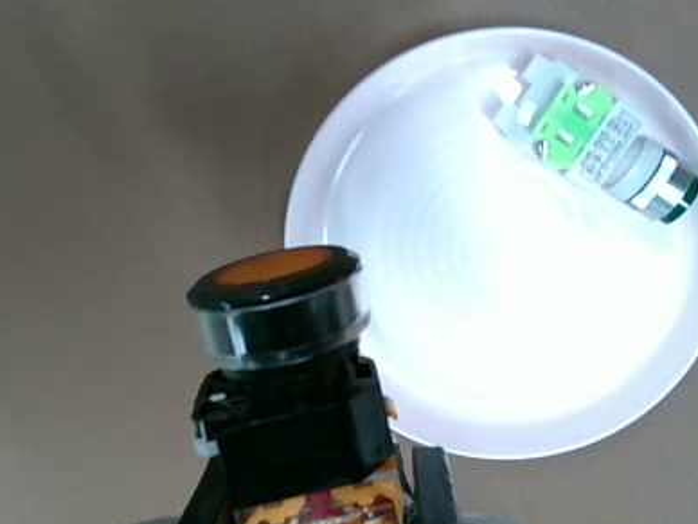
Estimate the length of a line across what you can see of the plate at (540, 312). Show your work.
True size ≈ 18.5 cm
Edge pixels: (413, 49), (631, 423)
Apparent size = sqrt((631 - 413)^2 + (423 - 49)^2) = 433 px
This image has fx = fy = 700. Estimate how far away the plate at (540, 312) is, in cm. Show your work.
Distance from the camera = focal length * true size / apparent size = 700 * 18.5 / 433 = 29.9 cm
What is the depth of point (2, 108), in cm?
32.0
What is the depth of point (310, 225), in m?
0.307
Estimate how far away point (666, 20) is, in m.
0.286
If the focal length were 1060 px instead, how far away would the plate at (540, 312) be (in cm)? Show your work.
Distance from the camera = focal length * true size / apparent size = 1060 * 18.5 / 433 = 45.3 cm
